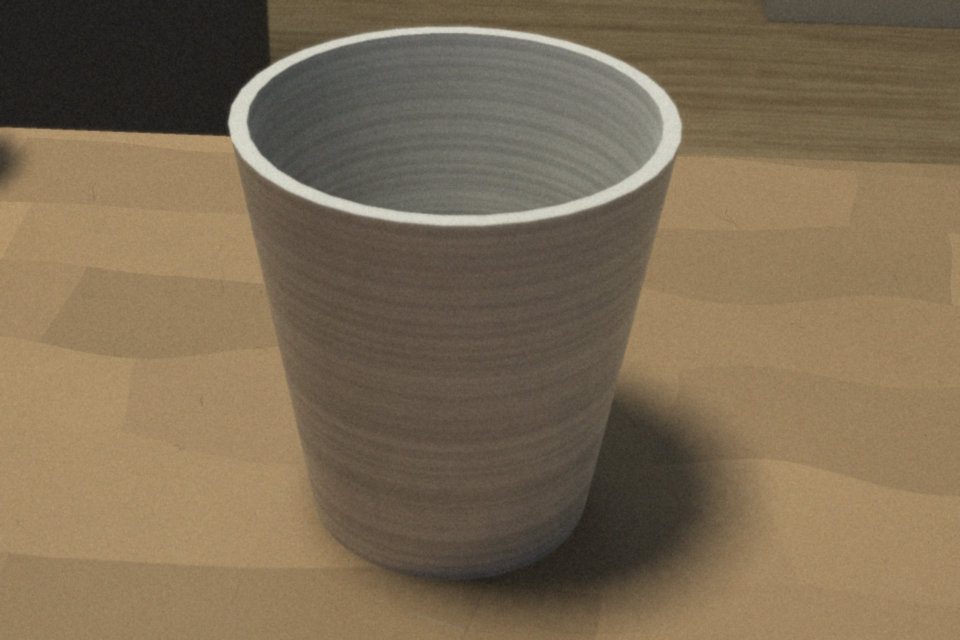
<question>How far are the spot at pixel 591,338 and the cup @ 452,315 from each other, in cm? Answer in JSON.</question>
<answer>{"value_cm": 2.8}</answer>
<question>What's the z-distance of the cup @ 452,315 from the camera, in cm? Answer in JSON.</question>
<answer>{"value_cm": 25.3}</answer>
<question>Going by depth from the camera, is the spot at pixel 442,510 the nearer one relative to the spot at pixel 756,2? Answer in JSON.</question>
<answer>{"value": true}</answer>
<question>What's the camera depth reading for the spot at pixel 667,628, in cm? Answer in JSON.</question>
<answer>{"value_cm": 28.5}</answer>
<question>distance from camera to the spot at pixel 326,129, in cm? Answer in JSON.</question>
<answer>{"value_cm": 30.0}</answer>
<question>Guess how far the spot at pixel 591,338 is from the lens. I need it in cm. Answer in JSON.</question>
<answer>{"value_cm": 26.8}</answer>
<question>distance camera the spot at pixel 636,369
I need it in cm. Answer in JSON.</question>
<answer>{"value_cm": 35.3}</answer>
